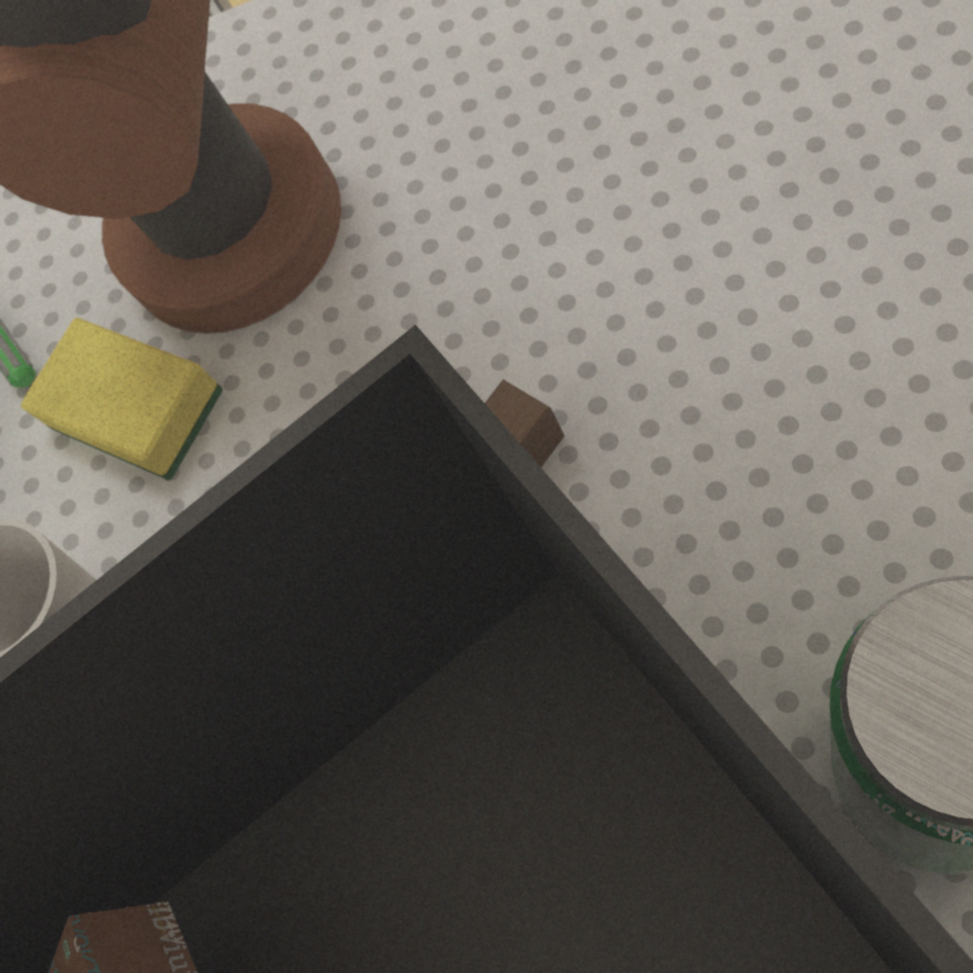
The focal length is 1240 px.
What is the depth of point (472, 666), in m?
0.56
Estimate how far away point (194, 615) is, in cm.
40.1
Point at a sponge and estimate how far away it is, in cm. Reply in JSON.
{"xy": [123, 397], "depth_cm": 63.0}
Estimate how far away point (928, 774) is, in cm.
37.2
